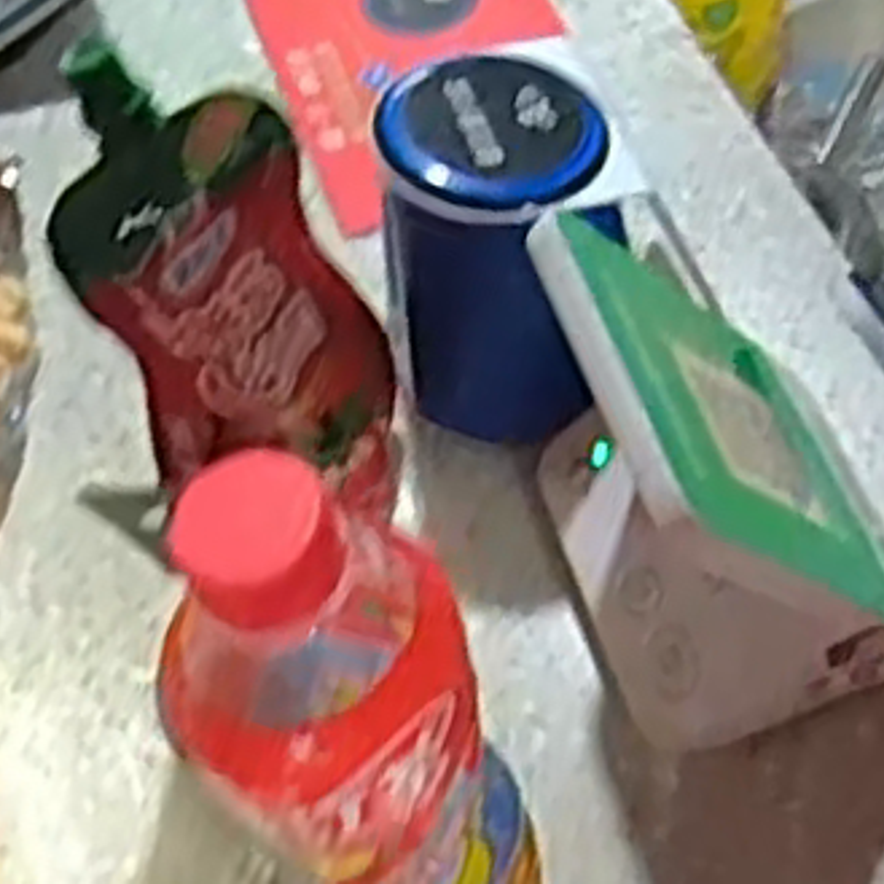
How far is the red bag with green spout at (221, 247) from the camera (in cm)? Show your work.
Endpoints: (77, 43), (386, 518)
True size: about 16.6 cm
Size in the image = sqrt((386 - 77)^2 + (518 - 43)^2) = 567 px
Focal length: about 1650 px
Distance from the camera = focal length * true size / size in the image = 1650 * 16.6 / 567 = 48.3 cm
